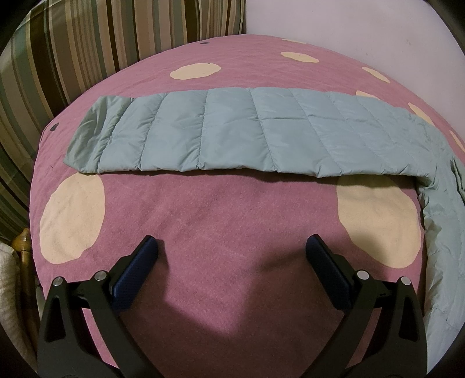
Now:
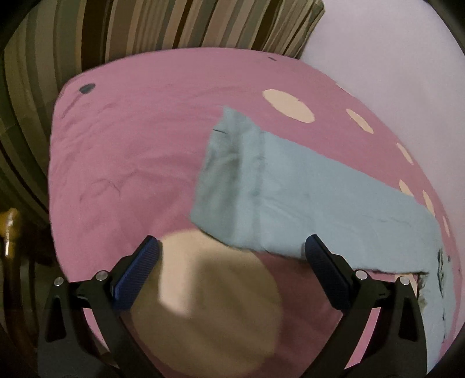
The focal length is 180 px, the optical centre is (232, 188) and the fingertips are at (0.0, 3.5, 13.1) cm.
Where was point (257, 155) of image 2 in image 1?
[115, 114]
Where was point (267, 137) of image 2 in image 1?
[133, 100]
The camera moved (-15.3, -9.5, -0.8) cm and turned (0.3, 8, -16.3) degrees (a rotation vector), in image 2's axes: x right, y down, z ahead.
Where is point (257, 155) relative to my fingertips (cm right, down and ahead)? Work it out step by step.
Match in image 1: (115, 114)
Lens distortion: too large to triangulate
Depth ≈ 15.8 cm
Right of the camera = (x - centre x) · depth / focal length = (257 - 232) · 15.8 / 180 = 2.2 cm
Down from the camera = (y - centre y) · depth / focal length = (155 - 188) · 15.8 / 180 = -2.9 cm
From the fingertips = (right, down, depth) - fingertips = (2.2, -2.9, 15.8) - (0.0, 3.5, 13.1) = (2.2, -6.4, 2.7) cm
Between the fingers? no
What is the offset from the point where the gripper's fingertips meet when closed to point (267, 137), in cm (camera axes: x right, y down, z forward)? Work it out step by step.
Match in image 1: (133, 100)
Lens distortion: too large to triangulate
Depth ≈ 18.2 cm
Right of the camera ≈ 3.7 cm
Down from the camera ≈ -5.4 cm
From the fingertips = (right, down, depth) - fingertips = (3.7, -5.4, 18.2) - (0.0, 3.5, 13.1) = (3.7, -8.9, 5.1) cm
Between the fingers? no
